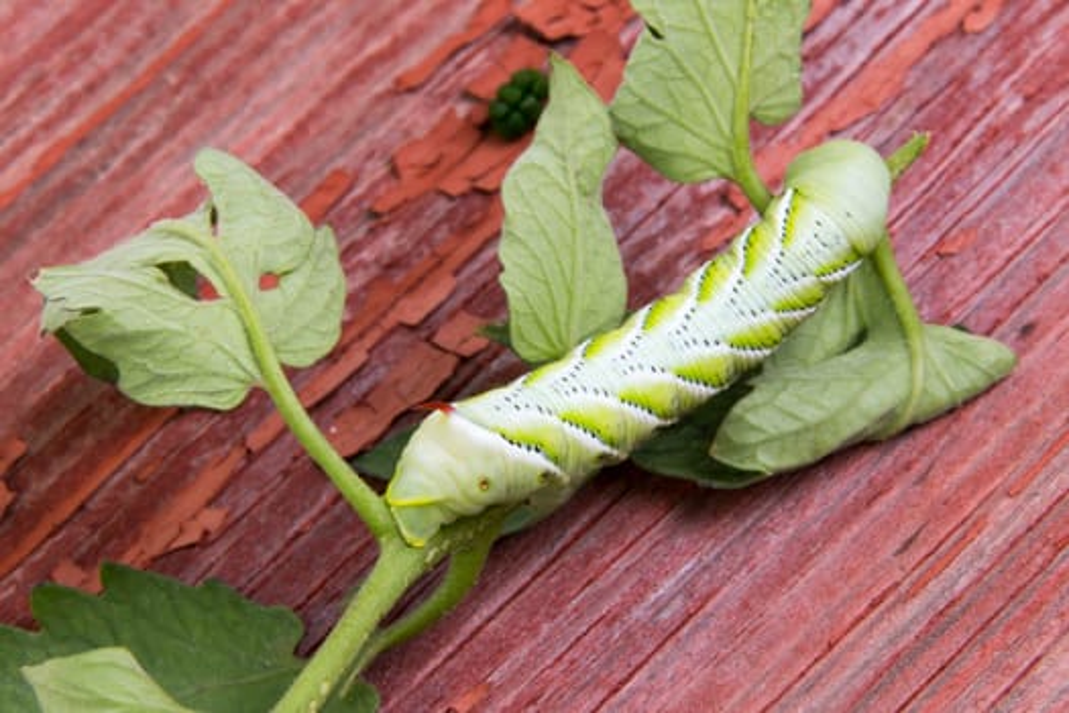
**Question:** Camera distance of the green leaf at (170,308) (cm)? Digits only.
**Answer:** 32.1

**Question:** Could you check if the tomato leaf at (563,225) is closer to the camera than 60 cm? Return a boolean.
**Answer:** true

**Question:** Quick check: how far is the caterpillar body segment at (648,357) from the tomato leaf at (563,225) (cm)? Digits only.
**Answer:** 2.1

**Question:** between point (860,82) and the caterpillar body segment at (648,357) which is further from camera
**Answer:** point (860,82)

